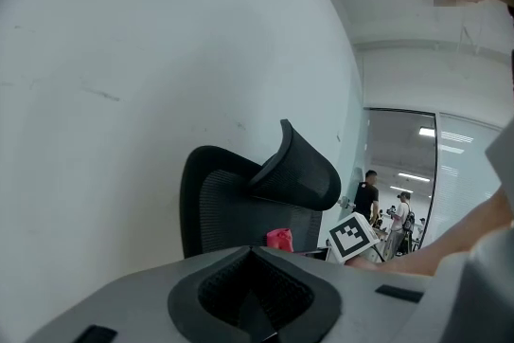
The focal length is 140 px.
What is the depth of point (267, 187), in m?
0.249
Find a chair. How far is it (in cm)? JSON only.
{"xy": [230, 210], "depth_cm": 26.3}
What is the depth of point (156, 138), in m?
0.228
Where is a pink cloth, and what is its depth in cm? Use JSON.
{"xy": [278, 239], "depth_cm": 30.6}
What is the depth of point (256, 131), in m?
0.384
